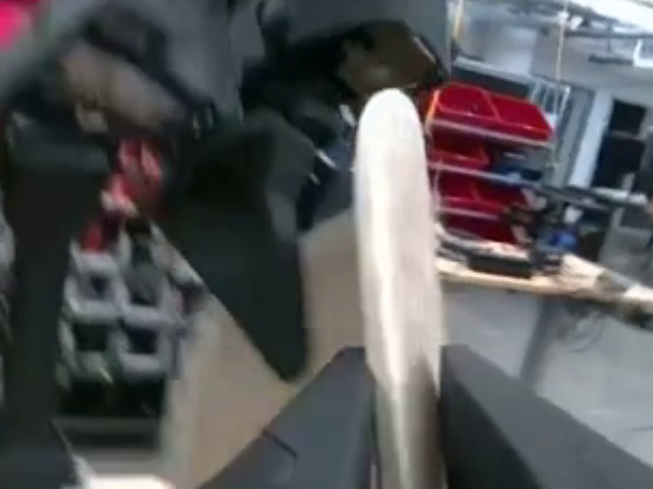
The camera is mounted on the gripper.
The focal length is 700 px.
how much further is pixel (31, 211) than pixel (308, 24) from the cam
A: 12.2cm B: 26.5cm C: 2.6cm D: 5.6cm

B: 26.5cm

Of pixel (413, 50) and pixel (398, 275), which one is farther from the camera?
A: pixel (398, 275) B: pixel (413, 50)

B: pixel (413, 50)

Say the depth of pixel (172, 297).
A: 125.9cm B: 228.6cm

B: 228.6cm

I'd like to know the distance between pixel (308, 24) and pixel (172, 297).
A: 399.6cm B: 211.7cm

B: 211.7cm

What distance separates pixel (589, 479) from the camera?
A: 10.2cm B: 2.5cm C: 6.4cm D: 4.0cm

C: 6.4cm

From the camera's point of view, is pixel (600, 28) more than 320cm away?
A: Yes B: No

A: Yes

